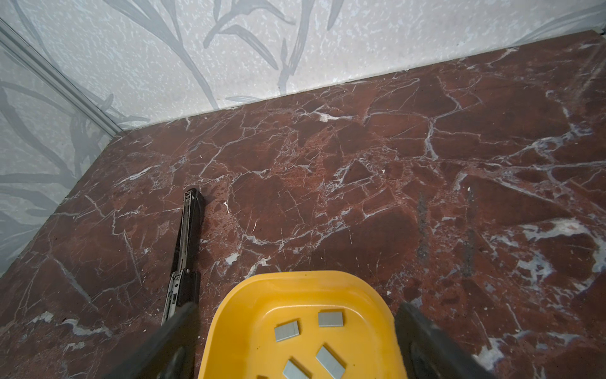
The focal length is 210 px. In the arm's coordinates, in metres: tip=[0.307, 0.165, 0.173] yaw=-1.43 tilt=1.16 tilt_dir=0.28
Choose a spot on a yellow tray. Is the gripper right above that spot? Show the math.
Yellow tray: pixel (272, 299)
Going straight down, the gripper lands at: (342, 344)
Gap right in the image ≈ -0.070 m
Gap up in the image ≈ 0.040 m
Image right, in the arm's axes = (cos(yaw), sin(yaw)) = (cos(-1.43), sin(-1.43)) = (0.140, -0.990)
Image up, in the arm's axes = (-sin(yaw), cos(yaw)) = (0.990, 0.140)
Move = gap right × image right + gap up × image up = -0.070 × (0.140, -0.990) + 0.040 × (0.990, 0.140) = (0.030, 0.075) m
New position = tip + move = (0.307, 0.165) + (0.030, 0.075) = (0.337, 0.240) m
Length of the move = √(0.030² + 0.075²) = 0.081 m
Lined up (within 0.02 m)? 0.081 ≥ 0.02, so no
